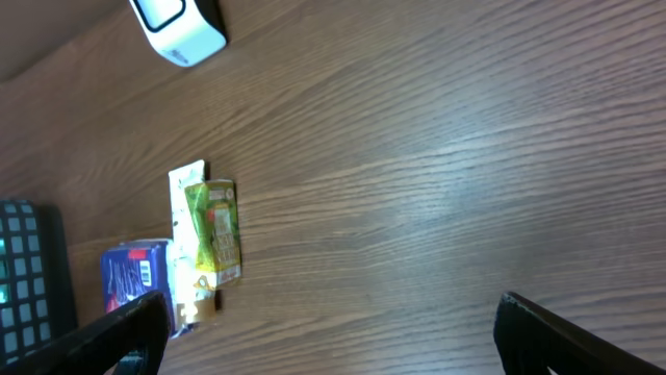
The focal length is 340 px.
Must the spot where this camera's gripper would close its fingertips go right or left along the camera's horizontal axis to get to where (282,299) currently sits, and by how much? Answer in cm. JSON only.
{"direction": "left", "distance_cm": 6.0}

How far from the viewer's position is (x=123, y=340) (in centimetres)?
7.6

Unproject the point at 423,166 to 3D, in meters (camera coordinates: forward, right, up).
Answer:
(0.360, 0.099, 0.021)

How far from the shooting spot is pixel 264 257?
43.9cm

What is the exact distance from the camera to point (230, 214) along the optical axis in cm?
44.6

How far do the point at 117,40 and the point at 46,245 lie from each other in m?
0.382

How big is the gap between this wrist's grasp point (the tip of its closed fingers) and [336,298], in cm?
31.8

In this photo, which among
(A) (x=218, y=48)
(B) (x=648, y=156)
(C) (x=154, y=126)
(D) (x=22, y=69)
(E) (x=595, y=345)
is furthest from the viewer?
(D) (x=22, y=69)

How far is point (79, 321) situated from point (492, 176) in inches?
27.78

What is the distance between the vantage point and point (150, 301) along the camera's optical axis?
0.286 feet

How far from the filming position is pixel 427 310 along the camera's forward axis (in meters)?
0.355

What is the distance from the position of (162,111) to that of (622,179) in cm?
57.6

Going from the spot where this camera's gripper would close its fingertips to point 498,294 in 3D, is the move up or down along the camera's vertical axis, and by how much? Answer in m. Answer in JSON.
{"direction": "down", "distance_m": 0.071}

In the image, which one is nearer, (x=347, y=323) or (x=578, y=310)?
(x=578, y=310)

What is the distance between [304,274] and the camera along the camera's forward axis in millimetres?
415

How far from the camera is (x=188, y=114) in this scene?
0.500 meters

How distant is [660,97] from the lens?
28.3 centimetres

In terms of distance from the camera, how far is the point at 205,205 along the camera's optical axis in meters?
0.416

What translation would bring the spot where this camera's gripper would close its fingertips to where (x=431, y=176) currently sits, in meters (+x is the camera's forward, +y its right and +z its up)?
(0.262, 0.107, 0.045)

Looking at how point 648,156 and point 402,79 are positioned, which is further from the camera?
point 402,79

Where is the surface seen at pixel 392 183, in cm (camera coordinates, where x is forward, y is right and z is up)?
(37.3, 7.0, 0.2)

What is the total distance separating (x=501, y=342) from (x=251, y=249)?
0.390 m

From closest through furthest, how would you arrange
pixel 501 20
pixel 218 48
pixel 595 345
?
pixel 595 345 → pixel 501 20 → pixel 218 48

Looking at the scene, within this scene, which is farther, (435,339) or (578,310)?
(435,339)

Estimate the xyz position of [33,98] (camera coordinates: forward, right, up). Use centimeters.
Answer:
(67.3, -59.6, 17.6)

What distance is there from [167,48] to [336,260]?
35.8cm

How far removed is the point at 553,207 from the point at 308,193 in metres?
0.256
